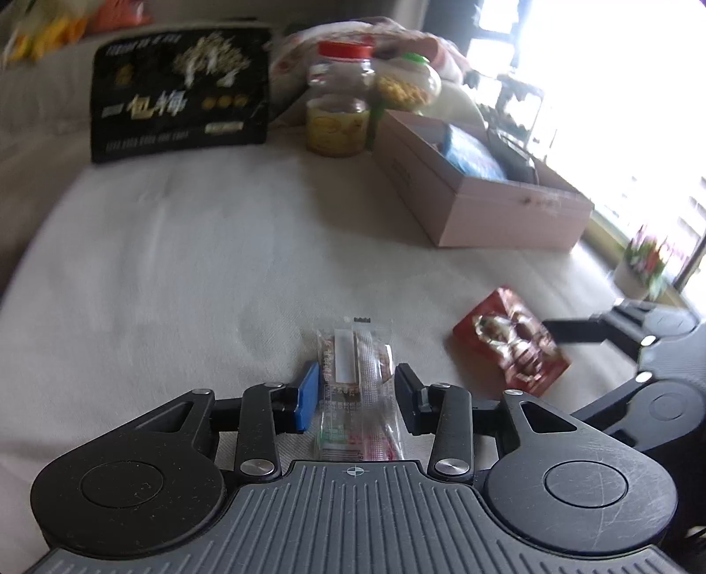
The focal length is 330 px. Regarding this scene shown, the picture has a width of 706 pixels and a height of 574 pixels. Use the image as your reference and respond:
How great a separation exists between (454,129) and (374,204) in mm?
139

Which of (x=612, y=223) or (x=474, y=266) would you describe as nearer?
(x=474, y=266)

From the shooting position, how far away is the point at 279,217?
0.877 feet

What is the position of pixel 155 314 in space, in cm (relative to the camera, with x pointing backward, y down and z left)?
(-17.3, 1.4, 11.9)

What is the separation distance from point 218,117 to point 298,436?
0.371 m

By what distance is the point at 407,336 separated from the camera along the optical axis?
198 mm

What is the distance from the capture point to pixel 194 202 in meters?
0.264

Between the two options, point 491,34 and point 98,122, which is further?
point 491,34

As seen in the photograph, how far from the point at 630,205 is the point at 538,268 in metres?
2.208

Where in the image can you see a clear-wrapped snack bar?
[353,371]

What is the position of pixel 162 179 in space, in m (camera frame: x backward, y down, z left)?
(-0.289, -0.117, 0.199)

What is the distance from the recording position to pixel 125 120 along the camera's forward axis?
0.285 metres

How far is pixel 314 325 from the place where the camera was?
0.192 meters

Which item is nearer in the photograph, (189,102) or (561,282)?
(561,282)

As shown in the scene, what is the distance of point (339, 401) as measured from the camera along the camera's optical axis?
0.460 feet

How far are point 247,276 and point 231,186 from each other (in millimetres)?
133

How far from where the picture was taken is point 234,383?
0.503 ft

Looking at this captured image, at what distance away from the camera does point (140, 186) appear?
274mm
